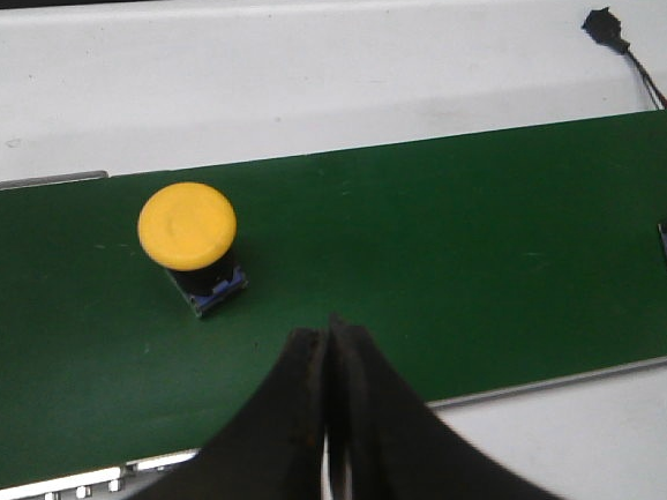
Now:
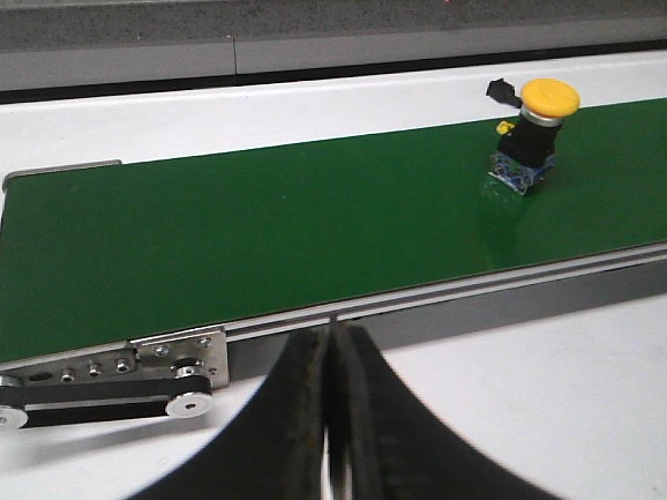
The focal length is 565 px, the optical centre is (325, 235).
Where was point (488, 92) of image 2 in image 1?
[585, 26]
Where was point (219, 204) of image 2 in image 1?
[236, 252]
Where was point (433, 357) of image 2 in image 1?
[476, 427]
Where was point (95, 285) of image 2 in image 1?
[81, 379]
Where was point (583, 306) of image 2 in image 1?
[657, 367]
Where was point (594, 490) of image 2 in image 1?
out of view
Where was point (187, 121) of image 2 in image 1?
[192, 55]
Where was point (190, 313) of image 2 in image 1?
[200, 426]
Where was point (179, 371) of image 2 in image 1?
hidden
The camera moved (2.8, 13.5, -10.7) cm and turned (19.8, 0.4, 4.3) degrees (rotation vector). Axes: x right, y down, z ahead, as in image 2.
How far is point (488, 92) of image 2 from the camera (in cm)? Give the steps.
In image 1: (585, 26)
Lens distortion: small
Corrected for the turn = (585, 26) rotated by (-19.8, -0.4, -4.3) degrees = (555, 213)
Parallax in y = 213 - 92 = 121 px
Pixels from centre = 213 - 235 = -22 px
Depth = (focal length * move down - pixels from centre * move ahead) / parallax = (565 * 13.5 - (-22) * (-10.7)) / 121 = (7627.5 - 235.4) / 121 = 7392.1 / 121 = 61.1 cm
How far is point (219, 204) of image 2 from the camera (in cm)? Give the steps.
In image 1: (236, 252)
Lens distortion: small
Corrected for the turn = (236, 252) rotated by (-19.8, -0.4, -4.3) degrees = (234, 465)
Parallax in y = 465 - 204 = 261 px
Pixels from centre = 465 - 235 = 230 px
Depth = (focal length * move down - pixels from centre * move ahead) / parallax = (565 * 13.5 - 230 * (-10.7)) / 261 = (7627.5 - (-2461)) / 261 = 10088.5 / 261 = 38.7 cm
